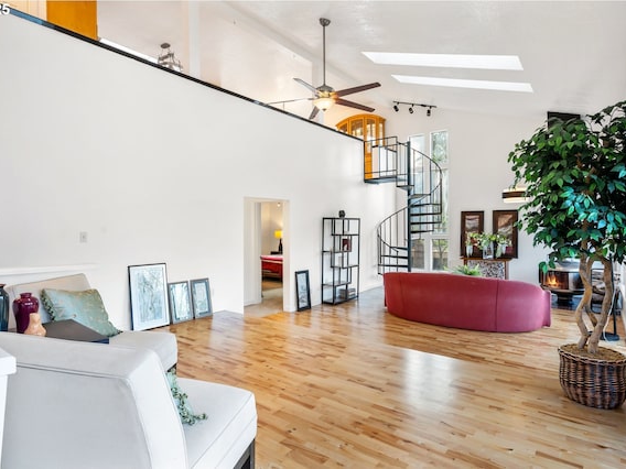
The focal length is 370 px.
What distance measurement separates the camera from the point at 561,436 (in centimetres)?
238

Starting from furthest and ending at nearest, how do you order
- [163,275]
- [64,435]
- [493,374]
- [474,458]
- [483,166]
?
[483,166]
[163,275]
[493,374]
[474,458]
[64,435]

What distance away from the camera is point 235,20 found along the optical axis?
5.56m

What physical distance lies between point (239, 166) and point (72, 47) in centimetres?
253

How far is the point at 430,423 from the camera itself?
2526 millimetres

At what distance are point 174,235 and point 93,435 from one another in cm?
401

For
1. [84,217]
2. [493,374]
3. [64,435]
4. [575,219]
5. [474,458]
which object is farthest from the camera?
[84,217]

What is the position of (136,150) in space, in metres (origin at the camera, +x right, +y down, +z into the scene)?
(-2.14, -1.02, 4.48)

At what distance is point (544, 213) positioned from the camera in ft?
9.09

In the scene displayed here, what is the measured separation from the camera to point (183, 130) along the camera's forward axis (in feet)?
16.3

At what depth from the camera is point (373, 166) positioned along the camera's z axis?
9.26 m

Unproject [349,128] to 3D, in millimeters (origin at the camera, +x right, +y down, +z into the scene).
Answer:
(1059, -3055, 10644)

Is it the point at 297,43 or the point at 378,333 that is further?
the point at 297,43

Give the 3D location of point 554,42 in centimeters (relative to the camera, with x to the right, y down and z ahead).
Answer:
(240, -190, 367)

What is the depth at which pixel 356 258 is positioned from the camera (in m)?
8.71

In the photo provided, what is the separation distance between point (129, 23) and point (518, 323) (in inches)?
294

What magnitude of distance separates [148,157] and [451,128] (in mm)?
7457

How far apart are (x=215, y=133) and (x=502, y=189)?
264 inches

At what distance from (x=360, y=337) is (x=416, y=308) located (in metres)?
1.33

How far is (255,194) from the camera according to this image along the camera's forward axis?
6.08 meters

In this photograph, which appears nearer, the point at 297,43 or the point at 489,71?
the point at 489,71

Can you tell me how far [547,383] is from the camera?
10.4ft

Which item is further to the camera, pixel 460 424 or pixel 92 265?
pixel 92 265
